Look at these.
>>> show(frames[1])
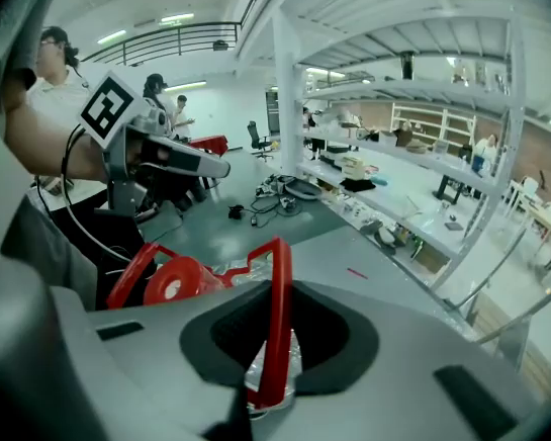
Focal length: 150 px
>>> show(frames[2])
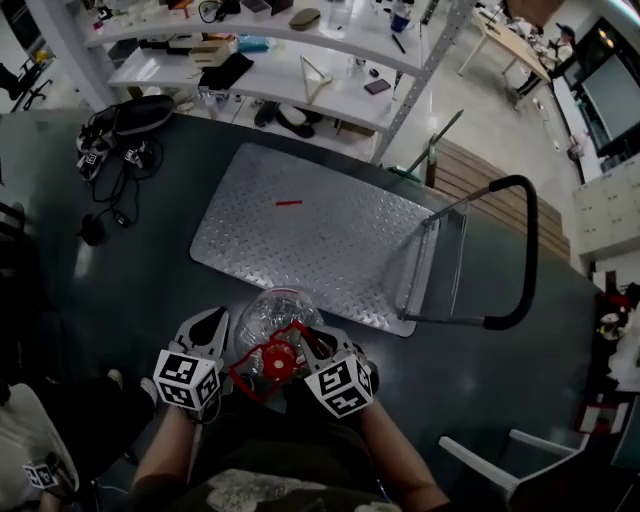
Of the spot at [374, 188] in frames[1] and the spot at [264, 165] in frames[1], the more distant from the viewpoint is the spot at [264, 165] in frames[1].
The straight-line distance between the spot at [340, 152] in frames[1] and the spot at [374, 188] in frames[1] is 0.8 m.
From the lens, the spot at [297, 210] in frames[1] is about 1.6 m away.
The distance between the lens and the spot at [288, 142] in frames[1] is 1.8 m.
